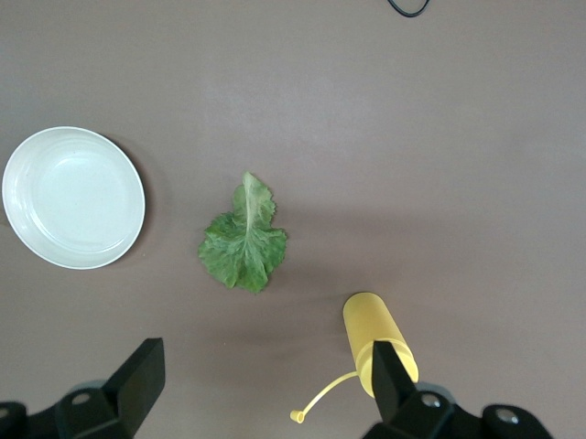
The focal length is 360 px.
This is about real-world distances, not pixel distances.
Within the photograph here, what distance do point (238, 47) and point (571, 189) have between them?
50.5 cm

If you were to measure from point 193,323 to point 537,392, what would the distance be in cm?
54.8

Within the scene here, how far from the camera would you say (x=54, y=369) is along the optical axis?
561mm

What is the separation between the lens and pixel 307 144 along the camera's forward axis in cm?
49.3

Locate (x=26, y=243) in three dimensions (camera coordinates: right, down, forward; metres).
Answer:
(-0.384, 0.032, 0.500)

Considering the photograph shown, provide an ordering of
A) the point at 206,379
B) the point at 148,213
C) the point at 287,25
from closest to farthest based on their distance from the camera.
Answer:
the point at 287,25, the point at 148,213, the point at 206,379

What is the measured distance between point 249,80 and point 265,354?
0.40 m

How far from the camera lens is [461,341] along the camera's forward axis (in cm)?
54.0

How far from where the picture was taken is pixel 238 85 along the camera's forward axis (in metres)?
0.48

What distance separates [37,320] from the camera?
0.55m

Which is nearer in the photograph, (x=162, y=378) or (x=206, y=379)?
(x=162, y=378)

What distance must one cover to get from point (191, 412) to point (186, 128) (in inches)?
17.57

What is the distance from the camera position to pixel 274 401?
22.21 inches

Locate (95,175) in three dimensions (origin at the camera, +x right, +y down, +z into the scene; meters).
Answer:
(-0.284, -0.065, 0.500)

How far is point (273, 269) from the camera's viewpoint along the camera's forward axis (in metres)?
0.52

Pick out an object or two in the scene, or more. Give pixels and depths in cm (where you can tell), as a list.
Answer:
- yellow squeeze bottle (378,335)
- cream-white plate (72,197): 50.6 cm

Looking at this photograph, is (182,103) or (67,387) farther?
(67,387)

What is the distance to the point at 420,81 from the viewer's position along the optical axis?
475 millimetres
